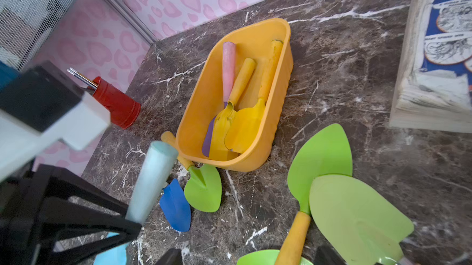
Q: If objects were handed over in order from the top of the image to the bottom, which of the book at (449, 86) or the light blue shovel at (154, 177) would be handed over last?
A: the light blue shovel
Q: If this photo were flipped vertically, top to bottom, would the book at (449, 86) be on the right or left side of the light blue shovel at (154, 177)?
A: right
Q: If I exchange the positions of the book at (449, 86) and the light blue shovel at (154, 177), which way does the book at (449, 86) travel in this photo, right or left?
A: left
